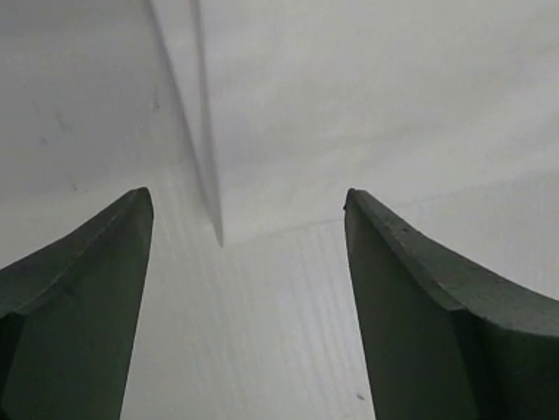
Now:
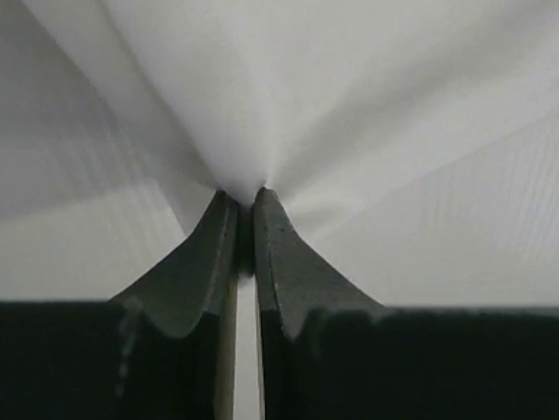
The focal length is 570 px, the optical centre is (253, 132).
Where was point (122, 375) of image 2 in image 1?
on the gripper
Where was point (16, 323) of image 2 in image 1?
on the gripper
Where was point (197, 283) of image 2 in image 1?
on the gripper
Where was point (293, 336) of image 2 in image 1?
on the gripper
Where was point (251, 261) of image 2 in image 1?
on the gripper
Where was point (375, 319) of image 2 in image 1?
on the gripper
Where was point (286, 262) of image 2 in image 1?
on the gripper
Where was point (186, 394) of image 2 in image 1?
on the gripper
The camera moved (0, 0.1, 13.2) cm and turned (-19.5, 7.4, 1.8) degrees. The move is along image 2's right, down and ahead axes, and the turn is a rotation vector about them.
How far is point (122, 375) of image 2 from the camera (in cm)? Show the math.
In image 1: it moves with the camera, so can't triangulate
Depth ≈ 3.1 cm
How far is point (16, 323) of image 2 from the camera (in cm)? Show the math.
In image 1: it moves with the camera, so can't triangulate
Depth ≈ 3.3 cm
